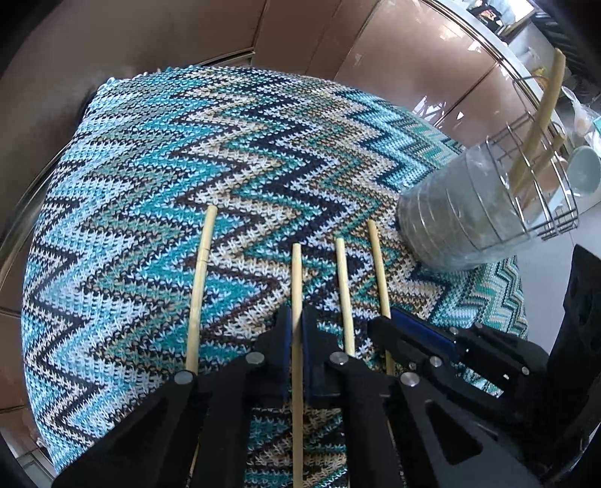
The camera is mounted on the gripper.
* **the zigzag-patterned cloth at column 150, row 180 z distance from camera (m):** 0.12
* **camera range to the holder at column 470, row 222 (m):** 0.11
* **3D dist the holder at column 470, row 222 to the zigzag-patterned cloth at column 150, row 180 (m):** 0.20
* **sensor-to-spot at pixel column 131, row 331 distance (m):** 0.09
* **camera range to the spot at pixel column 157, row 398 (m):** 0.05
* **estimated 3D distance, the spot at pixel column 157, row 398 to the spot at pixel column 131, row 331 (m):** 0.06
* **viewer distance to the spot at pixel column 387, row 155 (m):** 0.20
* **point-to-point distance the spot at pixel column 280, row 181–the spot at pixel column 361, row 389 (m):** 0.13
